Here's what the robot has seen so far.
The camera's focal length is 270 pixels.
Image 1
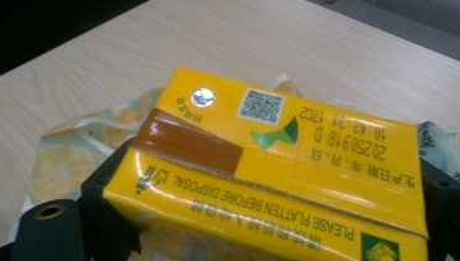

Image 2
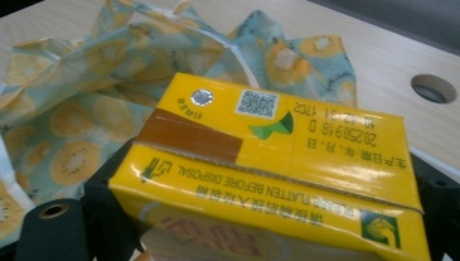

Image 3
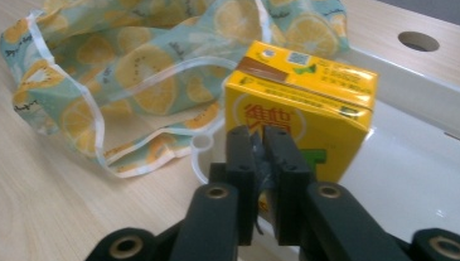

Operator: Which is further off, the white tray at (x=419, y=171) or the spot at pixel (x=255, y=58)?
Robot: The white tray at (x=419, y=171)
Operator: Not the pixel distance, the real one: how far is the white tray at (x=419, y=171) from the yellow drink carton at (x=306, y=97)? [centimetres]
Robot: 17 centimetres
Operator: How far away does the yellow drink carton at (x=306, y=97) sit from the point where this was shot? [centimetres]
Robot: 12 centimetres
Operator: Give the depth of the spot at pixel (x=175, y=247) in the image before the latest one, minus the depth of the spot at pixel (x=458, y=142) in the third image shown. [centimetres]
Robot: -16 centimetres
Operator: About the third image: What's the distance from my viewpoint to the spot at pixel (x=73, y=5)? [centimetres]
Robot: 27 centimetres
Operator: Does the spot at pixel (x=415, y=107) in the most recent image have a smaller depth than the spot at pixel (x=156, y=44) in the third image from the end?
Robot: Yes
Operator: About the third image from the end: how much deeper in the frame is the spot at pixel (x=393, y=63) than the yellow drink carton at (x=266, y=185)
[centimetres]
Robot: 24 centimetres
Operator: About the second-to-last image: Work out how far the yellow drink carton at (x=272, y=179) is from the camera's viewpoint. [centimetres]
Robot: 7 centimetres
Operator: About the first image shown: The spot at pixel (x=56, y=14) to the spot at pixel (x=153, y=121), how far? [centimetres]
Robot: 42 centimetres
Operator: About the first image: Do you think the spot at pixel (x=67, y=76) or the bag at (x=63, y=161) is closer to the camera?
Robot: The bag at (x=63, y=161)
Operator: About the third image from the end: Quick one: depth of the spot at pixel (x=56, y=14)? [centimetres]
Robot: 39 centimetres
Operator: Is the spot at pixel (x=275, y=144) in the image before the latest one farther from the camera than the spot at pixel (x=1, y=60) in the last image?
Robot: No
